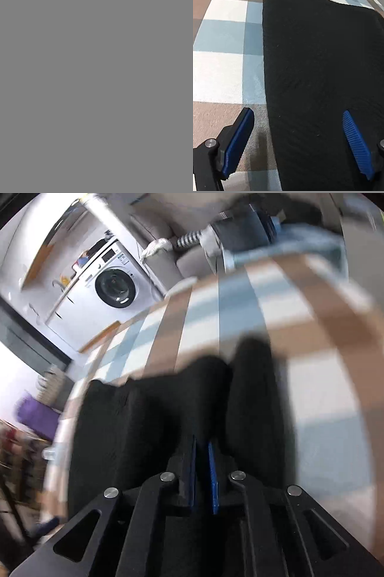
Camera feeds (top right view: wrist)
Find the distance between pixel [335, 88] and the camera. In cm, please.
~20.0 cm
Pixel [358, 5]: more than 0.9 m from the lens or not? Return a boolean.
false
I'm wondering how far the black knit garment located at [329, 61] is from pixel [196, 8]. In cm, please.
~24.9 cm
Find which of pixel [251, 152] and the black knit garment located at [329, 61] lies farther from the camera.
the black knit garment located at [329, 61]
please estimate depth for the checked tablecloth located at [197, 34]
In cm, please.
~20.4 cm
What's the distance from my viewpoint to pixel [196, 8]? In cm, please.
~23.1 cm
